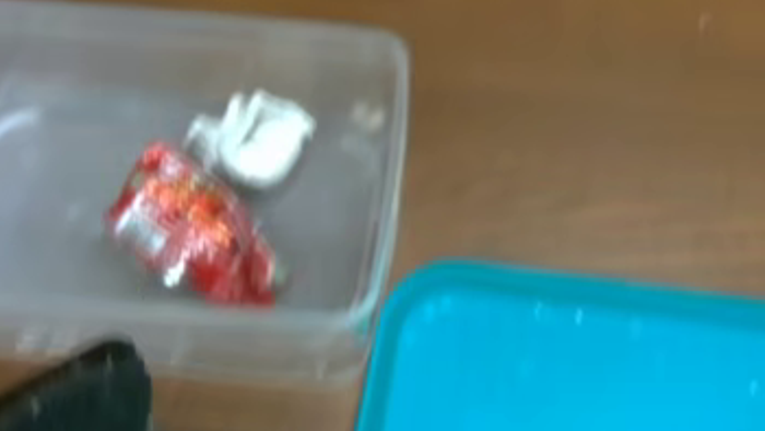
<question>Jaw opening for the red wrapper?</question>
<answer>The red wrapper: about 6.7cm.</answer>
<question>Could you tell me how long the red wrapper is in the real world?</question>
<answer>I'd guess 12.0cm.</answer>
